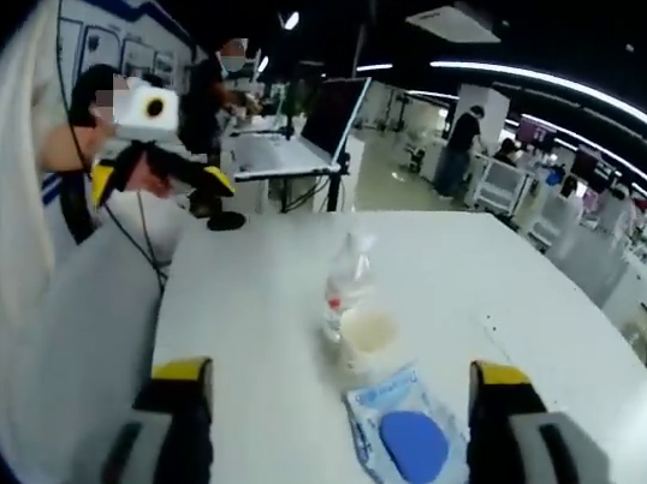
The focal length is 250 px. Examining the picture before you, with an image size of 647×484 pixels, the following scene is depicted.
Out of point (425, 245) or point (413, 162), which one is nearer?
point (425, 245)

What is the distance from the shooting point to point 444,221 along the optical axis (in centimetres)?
80.3

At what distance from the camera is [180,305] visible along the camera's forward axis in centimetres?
37.9

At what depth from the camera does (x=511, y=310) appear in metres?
0.443

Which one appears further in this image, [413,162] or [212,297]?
[413,162]

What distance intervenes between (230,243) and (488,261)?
69.5 centimetres

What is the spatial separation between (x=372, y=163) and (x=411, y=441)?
460.9 cm

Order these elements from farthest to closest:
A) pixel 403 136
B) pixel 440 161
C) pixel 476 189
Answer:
pixel 403 136, pixel 440 161, pixel 476 189

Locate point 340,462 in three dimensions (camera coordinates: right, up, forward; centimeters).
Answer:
(1.6, -25.0, 20.4)

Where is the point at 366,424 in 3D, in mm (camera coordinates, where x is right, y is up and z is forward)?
(49, -221, 243)

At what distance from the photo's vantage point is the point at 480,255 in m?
0.637

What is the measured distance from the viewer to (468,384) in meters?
0.295

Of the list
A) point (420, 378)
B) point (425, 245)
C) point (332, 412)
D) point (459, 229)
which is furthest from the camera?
point (459, 229)

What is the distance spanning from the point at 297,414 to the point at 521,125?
3.923 metres

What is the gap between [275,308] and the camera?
40.7 cm

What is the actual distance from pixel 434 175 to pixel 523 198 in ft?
4.913

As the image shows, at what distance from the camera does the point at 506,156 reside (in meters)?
2.152

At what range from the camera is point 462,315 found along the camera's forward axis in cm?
42.8

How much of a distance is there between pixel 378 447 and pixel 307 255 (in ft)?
1.317

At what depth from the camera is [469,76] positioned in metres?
4.108

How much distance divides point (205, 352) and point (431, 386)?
1.091ft

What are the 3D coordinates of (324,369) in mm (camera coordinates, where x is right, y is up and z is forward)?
(-1, -177, 319)

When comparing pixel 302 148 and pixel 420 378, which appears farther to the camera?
pixel 302 148
